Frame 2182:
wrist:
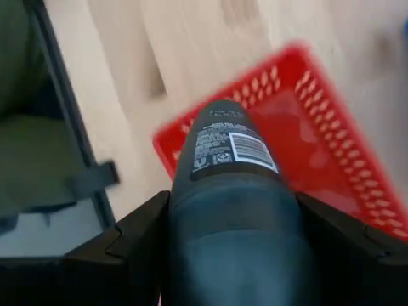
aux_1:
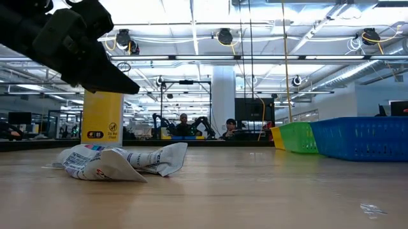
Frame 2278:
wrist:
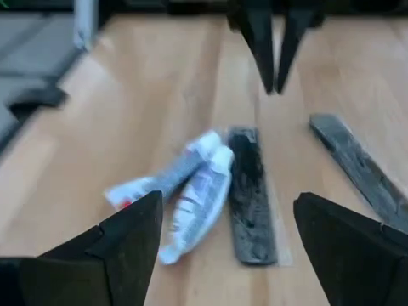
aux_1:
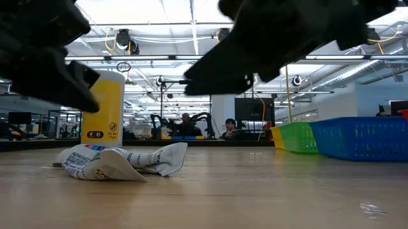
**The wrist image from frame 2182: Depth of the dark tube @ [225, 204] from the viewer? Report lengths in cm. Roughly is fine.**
~8 centimetres

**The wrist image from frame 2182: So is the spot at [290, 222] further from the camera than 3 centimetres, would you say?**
yes

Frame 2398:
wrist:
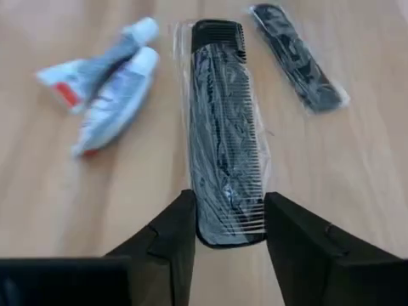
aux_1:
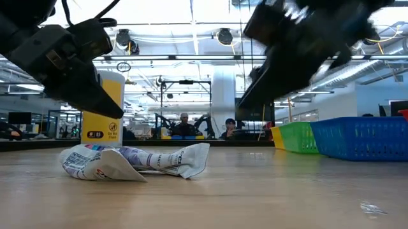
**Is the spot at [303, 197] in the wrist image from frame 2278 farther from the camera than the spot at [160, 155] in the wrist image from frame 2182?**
no

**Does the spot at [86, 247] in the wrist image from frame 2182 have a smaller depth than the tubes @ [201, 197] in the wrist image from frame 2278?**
yes

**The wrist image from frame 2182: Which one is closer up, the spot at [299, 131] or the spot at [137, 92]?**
the spot at [299, 131]

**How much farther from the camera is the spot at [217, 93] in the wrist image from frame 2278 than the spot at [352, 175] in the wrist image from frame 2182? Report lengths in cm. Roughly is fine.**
10 centimetres

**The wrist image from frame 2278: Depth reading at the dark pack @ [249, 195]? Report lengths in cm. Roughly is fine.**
~21 centimetres

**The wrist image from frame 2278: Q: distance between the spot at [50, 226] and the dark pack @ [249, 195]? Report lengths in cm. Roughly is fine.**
~15 centimetres

